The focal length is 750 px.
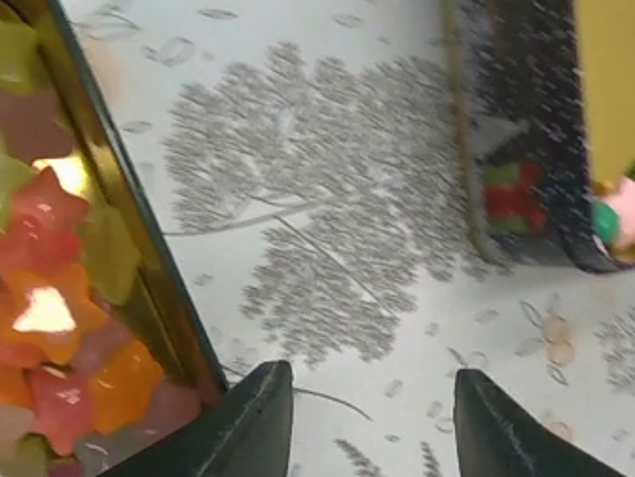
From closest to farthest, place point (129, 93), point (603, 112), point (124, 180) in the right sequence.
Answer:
point (124, 180), point (129, 93), point (603, 112)

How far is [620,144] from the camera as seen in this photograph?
0.24 m

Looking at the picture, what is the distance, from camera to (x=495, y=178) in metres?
0.21

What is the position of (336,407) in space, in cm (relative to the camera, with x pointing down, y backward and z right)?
(4.8, -21.0, 0.6)

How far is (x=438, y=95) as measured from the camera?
8.80 inches

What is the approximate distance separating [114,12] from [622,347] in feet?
0.62

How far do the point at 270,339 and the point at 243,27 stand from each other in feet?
0.27

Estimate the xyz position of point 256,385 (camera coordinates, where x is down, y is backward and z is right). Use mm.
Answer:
(26, -131, -11)

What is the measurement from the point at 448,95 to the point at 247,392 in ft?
0.43

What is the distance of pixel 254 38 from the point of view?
204 millimetres

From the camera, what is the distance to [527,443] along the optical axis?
0.322 ft

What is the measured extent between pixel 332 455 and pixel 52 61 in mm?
124

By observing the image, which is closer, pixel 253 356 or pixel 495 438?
pixel 495 438

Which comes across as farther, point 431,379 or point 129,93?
point 431,379

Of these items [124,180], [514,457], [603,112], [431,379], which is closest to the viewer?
[514,457]

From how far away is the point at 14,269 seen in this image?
0.549ft

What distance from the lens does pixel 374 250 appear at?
215 millimetres

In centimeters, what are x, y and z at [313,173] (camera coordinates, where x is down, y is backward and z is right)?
(-1.8, -20.9, -0.1)

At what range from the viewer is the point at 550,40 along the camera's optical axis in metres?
0.18

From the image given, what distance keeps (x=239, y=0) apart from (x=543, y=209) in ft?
0.32

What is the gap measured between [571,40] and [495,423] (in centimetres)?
10.6

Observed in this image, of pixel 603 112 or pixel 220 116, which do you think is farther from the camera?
pixel 603 112

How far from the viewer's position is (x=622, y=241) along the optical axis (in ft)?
0.73
